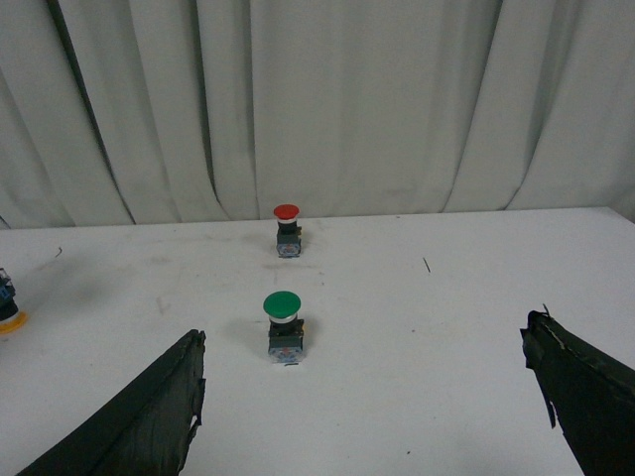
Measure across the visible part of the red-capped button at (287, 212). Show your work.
Physical size ~ 3.7 cm
Opposite edges: (274, 212), (299, 212)
Apparent size = 299 - 274 = 25 px
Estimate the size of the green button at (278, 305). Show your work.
Physical size ~ 3.6 cm
Opposite edges: (265, 310), (299, 298)
Apparent size = sqrt((299 - 265)**2 + (310 - 298)**2) = 36 px
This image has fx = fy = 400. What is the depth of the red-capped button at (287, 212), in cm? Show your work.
Distance = focal length * physical size / apparent size = 400 * 3.7 / 25 = 59.2 cm
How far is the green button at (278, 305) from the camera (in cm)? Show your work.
Distance = focal length * physical size / apparent size = 400 * 3.6 / 36 = 40.0 cm
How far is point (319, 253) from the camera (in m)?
0.616
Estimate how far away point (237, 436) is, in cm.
35.8
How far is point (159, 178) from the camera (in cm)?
65.7
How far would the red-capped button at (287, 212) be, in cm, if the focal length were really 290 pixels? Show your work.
Distance = focal length * physical size / apparent size = 290 * 3.7 / 25 = 42.9 cm
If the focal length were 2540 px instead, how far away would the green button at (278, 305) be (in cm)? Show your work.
Distance = focal length * physical size / apparent size = 2540 * 3.6 / 36 = 254.0 cm
